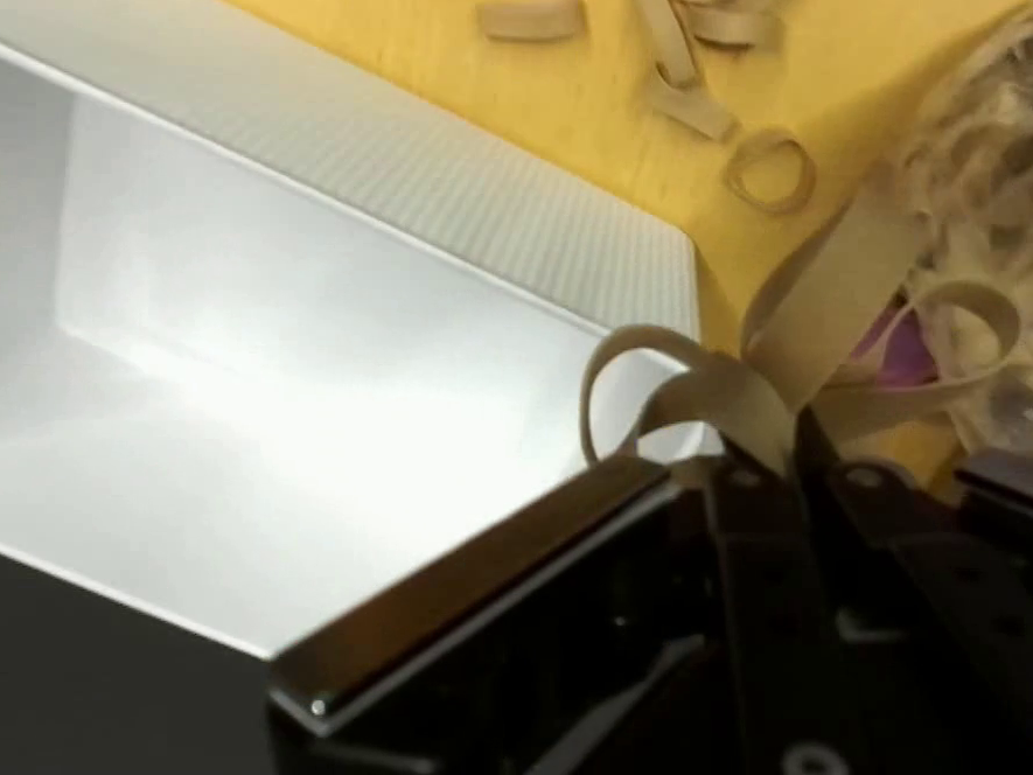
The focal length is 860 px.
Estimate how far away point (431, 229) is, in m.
0.352
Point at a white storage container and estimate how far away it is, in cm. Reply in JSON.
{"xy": [223, 382], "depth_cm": 58.9}
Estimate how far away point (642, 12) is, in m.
0.430
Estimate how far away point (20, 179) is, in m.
0.478
